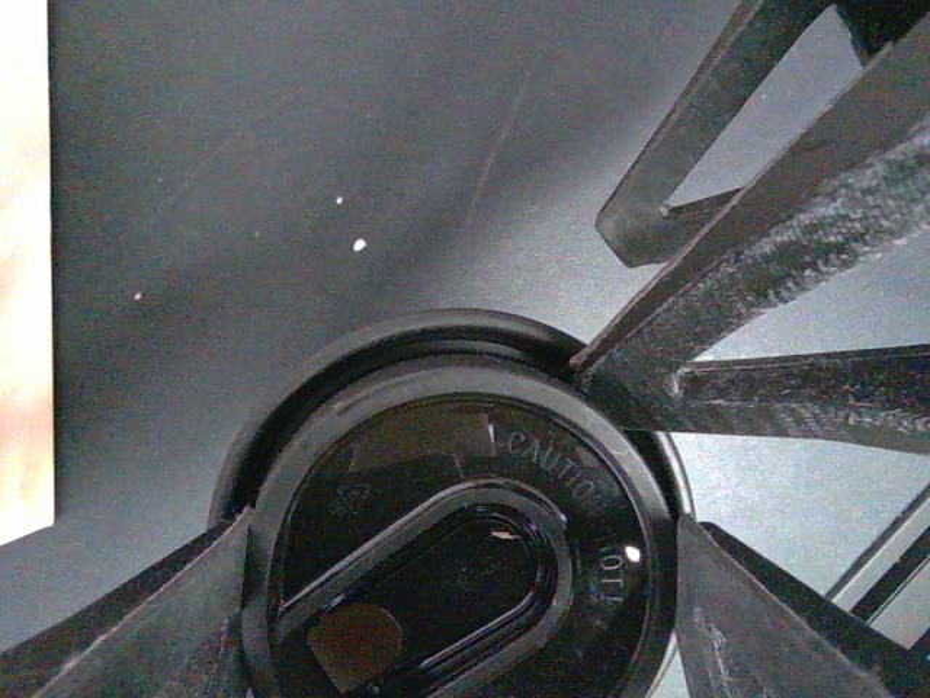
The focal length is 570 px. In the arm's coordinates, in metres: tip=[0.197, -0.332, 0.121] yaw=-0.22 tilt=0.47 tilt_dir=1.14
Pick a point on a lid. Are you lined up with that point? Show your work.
Lid: pixel (452, 553)
Where the gripper would land: (471, 550)
Offset right in the image ≈ -0.003 m
Offset up in the image ≈ 0.000 m
Image right, in the arm's axes = (cos(yaw), sin(yaw)) = (cos(-0.22), sin(-0.22)) = (0.976, -0.218)
Image up, in the arm's axes = (-sin(yaw), cos(yaw)) = (0.218, 0.976)
Move = offset right × image right + offset up × image up = -0.003 × (0.976, -0.218) + 0.000 × (0.218, 0.976) = (-0.003, 0.001) m
Goal = tip + move = (0.197, -0.332) + (-0.003, 0.001) = (0.194, -0.331) m
Length of the move = √((-0.003)² + 0.001²) = 0.003 m
Lined up (within 0.02 m)? 0.003 < 0.02, so yes
